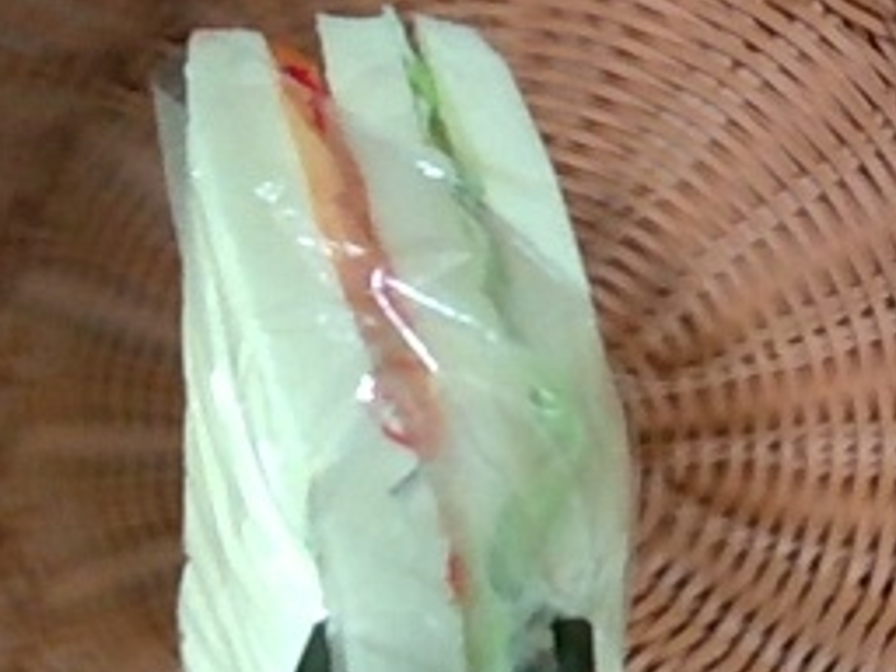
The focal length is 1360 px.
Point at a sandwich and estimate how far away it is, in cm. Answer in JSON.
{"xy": [407, 446], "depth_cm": 14.1}
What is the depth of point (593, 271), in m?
0.28
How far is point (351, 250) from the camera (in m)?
0.15
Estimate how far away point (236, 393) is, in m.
0.15
